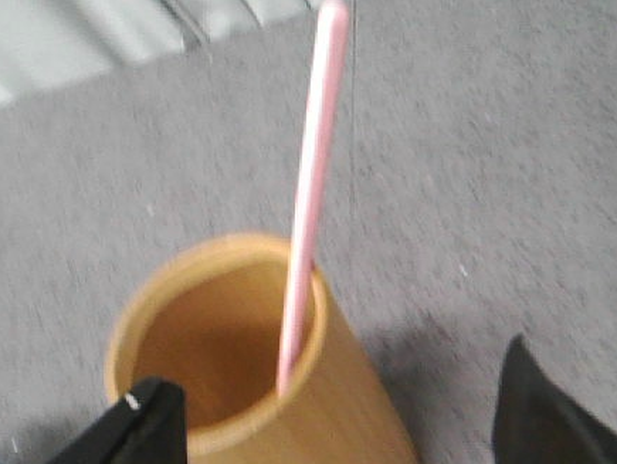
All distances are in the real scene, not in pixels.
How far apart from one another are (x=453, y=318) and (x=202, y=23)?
389 mm

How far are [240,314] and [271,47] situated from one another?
1.187ft

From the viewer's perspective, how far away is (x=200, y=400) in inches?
11.15

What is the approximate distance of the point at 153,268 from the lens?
0.47 meters

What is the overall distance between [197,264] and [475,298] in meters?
0.16

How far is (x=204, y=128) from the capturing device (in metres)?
0.55

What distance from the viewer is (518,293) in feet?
1.16

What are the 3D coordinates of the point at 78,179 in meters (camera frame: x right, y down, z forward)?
(-0.186, -0.043, 0.573)

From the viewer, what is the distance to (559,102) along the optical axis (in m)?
0.43

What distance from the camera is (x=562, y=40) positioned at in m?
0.47

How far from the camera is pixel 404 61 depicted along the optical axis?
514 mm

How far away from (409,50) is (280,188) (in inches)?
5.85

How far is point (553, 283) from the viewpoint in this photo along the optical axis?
35.1 centimetres

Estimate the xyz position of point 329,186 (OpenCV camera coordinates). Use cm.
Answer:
(1.4, -3.0, 45.8)

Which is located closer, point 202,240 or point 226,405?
point 226,405

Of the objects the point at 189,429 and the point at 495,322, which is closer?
the point at 189,429

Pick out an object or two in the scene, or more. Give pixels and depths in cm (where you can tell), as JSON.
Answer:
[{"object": "holder", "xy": [270, 403]}, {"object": "chopstick", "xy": [307, 190], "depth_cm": 21.4}]

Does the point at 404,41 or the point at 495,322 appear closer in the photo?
the point at 495,322
